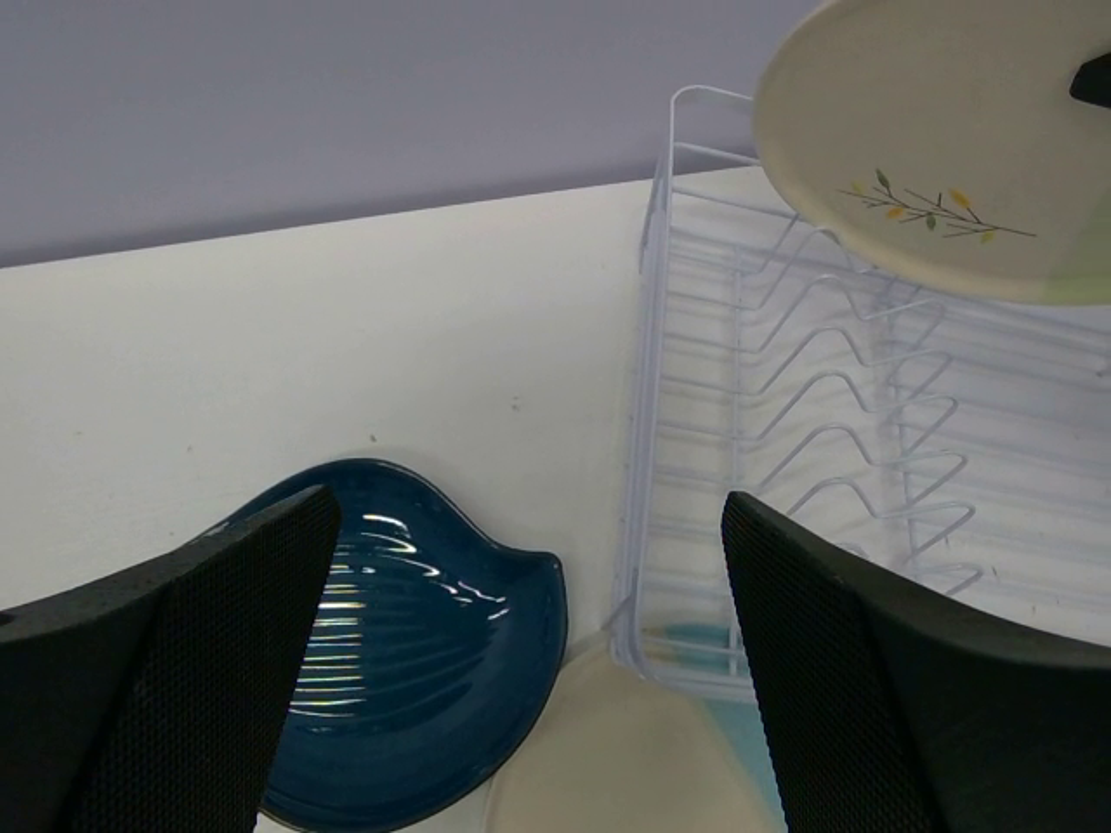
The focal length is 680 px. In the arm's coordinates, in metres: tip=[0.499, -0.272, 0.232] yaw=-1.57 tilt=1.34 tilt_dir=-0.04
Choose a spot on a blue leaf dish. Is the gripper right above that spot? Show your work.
Blue leaf dish: at (434, 655)
Where the gripper would land: (461, 633)
Error right in the image ≈ -0.012 m
Error up in the image ≈ -0.010 m
Image right, in the arm's axes = (cos(yaw), sin(yaw)) = (cos(-1.57), sin(-1.57)) = (0.001, -1.000)
Image up, in the arm's axes = (-sin(yaw), cos(yaw)) = (1.000, 0.001)
Move = error right * image right + error up * image up = -0.012 * (0.001, -1.000) + (-0.010) * (1.000, 0.001) = (-0.010, 0.012) m
Target = tip + move = (0.499, -0.272) + (-0.010, 0.012) = (0.489, -0.260) m
Length of the move = sqrt((-0.010)^2 + 0.012^2) = 0.016 m
Lined up (within 0.02 m)? 0.016 < 0.02, so yes
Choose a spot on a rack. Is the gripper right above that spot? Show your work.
Rack: at (924, 426)
Where the gripper would land: (461, 633)
Error right in the image ≈ 0.287 m
Error up in the image ≈ 0.143 m
Image right, in the arm's axes = (cos(yaw), sin(yaw)) = (cos(-1.57), sin(-1.57)) = (0.001, -1.000)
Image up, in the arm's axes = (-sin(yaw), cos(yaw)) = (1.000, 0.001)
Move = error right * image right + error up * image up = 0.287 * (0.001, -1.000) + 0.143 * (1.000, 0.001) = (0.143, -0.287) m
Target = tip + move = (0.499, -0.272) + (0.143, -0.287) = (0.642, -0.559) m
Length of the move = sqrt(0.143^2 + (-0.287)^2) = 0.321 m
Lined up (within 0.02 m)? 0.321 >= 0.02, so no
